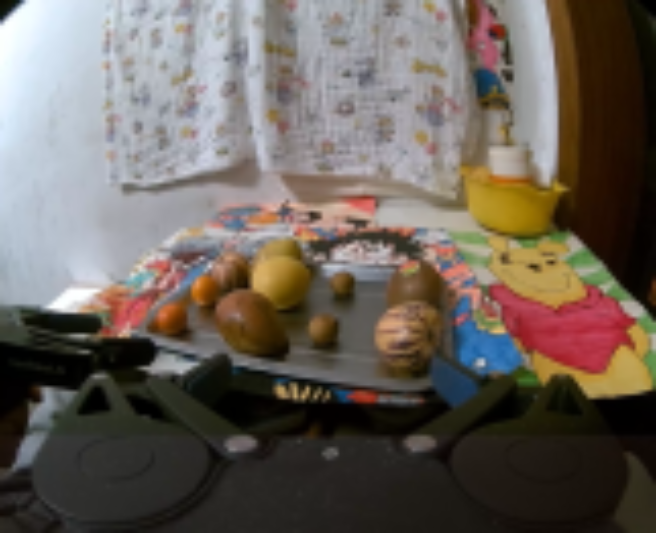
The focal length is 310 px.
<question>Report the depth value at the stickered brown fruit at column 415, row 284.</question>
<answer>26.7 cm</answer>
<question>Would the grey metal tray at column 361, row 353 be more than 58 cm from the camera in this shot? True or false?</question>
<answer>False</answer>
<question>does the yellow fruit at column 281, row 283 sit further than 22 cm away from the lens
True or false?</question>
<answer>True</answer>
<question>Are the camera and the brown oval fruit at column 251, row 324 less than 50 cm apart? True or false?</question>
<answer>True</answer>
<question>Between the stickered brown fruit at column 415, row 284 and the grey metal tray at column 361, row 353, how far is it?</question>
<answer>7.7 cm</answer>
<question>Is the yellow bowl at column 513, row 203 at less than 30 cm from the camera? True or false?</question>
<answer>False</answer>
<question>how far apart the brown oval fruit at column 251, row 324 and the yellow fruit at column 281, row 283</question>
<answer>7.9 cm</answer>
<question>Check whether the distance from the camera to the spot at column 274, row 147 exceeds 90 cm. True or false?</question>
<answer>False</answer>
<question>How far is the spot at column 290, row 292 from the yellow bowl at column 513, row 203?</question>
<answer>37.8 cm</answer>
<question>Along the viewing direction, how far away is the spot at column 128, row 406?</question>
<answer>6.1 cm</answer>
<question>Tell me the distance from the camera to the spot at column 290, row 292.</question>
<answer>30.7 cm</answer>
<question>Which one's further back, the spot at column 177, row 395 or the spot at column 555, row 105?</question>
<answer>The spot at column 555, row 105</answer>
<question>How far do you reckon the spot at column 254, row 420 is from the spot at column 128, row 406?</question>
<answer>16.9 cm</answer>
